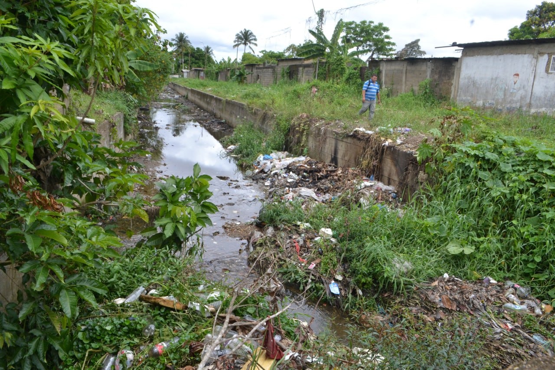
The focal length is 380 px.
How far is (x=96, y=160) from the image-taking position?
104 inches

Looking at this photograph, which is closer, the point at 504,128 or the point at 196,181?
the point at 196,181

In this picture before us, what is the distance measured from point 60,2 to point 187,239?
2194 millimetres

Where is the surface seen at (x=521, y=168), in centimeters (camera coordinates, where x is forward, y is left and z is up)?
(480, -312, 22)

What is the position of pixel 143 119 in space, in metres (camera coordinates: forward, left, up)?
(17.02, 6.07, 2.96)

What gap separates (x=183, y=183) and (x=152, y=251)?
0.71 m

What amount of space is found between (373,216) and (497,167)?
1772 millimetres

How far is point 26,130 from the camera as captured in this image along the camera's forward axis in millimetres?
1695

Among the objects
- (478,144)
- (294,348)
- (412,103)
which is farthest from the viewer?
(412,103)

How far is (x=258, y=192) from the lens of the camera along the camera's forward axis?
26.9 ft

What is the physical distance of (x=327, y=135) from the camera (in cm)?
884

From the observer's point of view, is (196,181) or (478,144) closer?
(196,181)

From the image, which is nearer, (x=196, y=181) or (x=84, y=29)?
(x=84, y=29)

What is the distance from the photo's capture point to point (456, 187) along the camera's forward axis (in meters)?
5.29

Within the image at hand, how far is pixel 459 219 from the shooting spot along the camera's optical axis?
4.84 metres

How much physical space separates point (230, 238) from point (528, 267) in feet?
12.8

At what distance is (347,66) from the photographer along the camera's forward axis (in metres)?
15.8

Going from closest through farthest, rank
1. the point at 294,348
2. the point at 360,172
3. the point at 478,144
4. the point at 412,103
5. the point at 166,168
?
the point at 294,348
the point at 478,144
the point at 360,172
the point at 166,168
the point at 412,103

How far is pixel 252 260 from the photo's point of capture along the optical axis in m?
5.06

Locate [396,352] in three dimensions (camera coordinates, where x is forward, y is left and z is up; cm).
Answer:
(229, -72, -102)

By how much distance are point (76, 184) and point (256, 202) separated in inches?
197

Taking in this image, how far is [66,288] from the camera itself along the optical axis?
2041mm

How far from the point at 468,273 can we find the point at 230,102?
14726 mm
